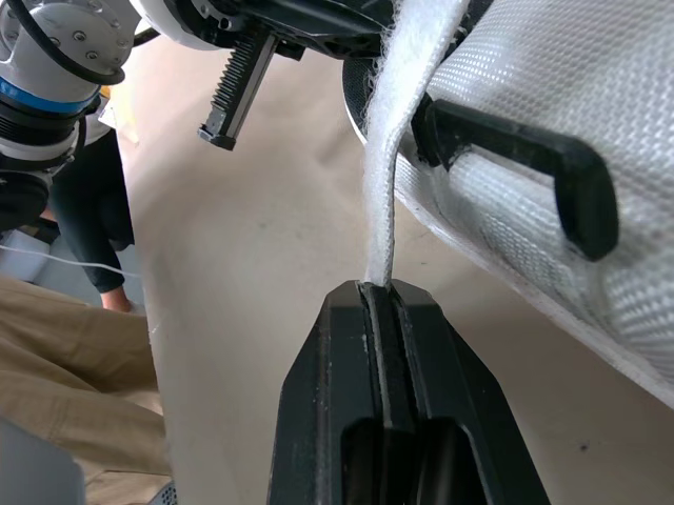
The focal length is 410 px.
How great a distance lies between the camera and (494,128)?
66 millimetres

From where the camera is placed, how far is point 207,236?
0.723 ft

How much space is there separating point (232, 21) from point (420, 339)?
126 millimetres

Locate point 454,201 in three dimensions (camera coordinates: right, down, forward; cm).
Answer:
(2.2, -1.0, 7.7)

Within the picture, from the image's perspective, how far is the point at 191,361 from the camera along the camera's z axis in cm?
18.7

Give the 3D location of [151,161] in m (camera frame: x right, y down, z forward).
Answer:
(-0.143, -0.071, 0.313)

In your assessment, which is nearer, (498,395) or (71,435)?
(498,395)

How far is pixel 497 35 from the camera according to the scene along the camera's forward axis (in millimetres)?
80

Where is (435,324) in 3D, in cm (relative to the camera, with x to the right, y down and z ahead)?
(1.6, 1.2, 7.0)

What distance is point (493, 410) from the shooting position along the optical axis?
0.194 feet

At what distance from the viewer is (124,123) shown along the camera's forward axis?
39.1 centimetres

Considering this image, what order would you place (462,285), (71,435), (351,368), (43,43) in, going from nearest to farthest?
(351,368) → (462,285) → (43,43) → (71,435)

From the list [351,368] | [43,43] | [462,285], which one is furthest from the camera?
[43,43]

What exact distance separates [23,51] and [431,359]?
0.23m

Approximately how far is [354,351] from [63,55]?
21.0 cm

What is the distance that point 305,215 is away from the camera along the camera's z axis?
18.0 cm

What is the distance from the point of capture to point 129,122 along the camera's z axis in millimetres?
385

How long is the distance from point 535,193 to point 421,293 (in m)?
0.03

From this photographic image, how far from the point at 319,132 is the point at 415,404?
16.1 cm

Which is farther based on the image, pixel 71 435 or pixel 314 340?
pixel 71 435

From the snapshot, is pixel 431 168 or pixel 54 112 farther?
pixel 54 112

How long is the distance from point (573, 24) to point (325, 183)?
0.12 m

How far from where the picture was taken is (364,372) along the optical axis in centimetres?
6.1
